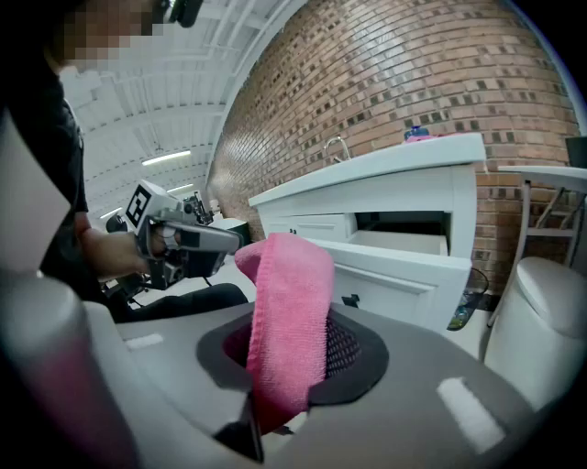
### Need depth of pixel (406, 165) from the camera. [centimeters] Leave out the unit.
21.7

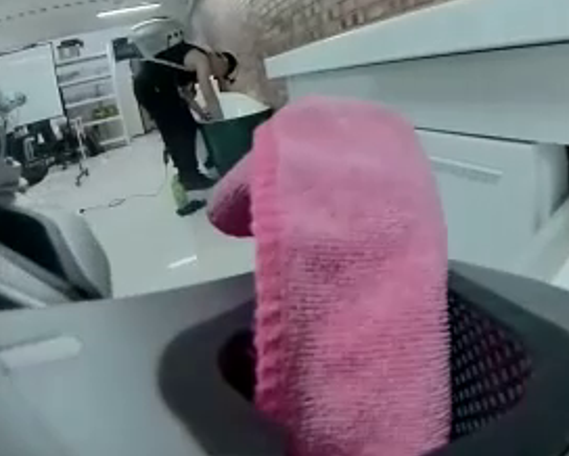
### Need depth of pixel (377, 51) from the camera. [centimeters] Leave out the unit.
32.4

